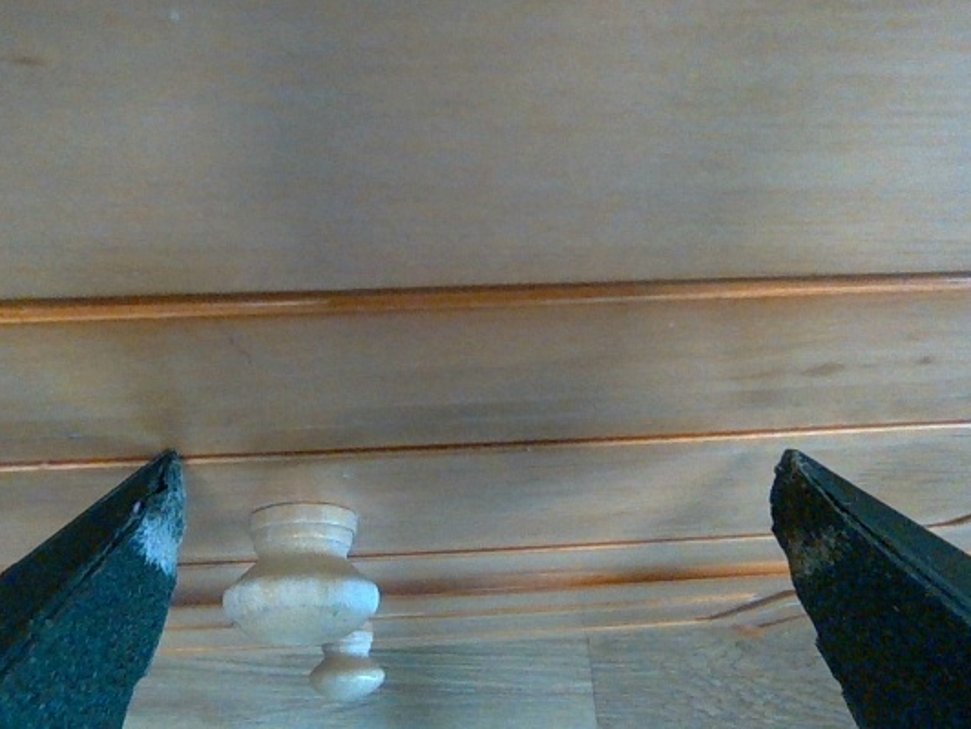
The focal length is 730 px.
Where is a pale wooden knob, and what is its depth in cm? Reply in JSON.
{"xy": [300, 592], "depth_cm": 11.3}
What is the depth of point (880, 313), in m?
0.07
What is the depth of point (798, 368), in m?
0.09
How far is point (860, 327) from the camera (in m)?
0.08
